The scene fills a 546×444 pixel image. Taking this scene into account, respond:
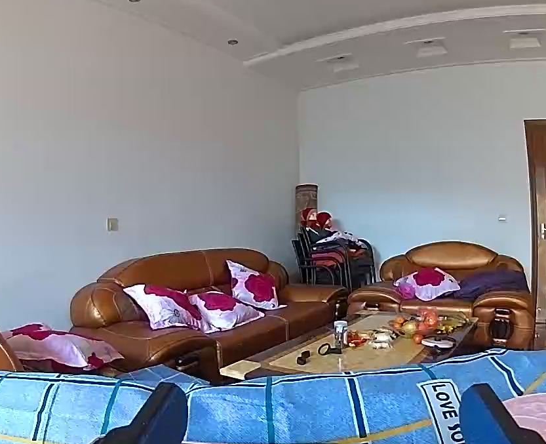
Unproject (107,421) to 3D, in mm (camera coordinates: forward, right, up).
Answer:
(322, -162, -179)

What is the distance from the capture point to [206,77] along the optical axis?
3.646 m

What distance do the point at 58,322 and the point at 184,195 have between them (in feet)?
4.890

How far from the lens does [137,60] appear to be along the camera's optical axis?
9.815 feet

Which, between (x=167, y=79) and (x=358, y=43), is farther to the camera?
(x=358, y=43)

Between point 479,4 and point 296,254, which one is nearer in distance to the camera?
point 479,4

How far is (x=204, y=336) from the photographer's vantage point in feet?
7.025

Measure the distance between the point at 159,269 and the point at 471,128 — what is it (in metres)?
3.342

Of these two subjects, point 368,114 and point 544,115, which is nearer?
point 544,115

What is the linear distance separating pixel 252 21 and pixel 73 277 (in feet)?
8.474

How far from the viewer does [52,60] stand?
235.9cm

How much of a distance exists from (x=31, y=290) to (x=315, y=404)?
244.4cm

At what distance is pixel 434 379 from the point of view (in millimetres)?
332

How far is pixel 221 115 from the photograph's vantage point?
149.02 inches

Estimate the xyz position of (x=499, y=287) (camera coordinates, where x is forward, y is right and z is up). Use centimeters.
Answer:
(288.3, 183.6, -49.7)

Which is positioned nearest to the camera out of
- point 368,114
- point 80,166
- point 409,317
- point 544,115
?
point 409,317

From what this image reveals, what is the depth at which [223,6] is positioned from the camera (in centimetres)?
307.3

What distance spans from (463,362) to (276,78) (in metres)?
4.554

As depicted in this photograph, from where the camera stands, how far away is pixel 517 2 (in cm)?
264.2

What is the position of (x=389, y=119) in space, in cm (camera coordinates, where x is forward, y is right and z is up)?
(430.5, 127.6, 118.4)

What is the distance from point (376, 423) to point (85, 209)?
8.797 feet

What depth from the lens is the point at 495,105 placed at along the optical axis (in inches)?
145.45

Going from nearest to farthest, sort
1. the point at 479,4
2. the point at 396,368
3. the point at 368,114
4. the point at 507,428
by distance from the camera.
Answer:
the point at 507,428, the point at 396,368, the point at 479,4, the point at 368,114
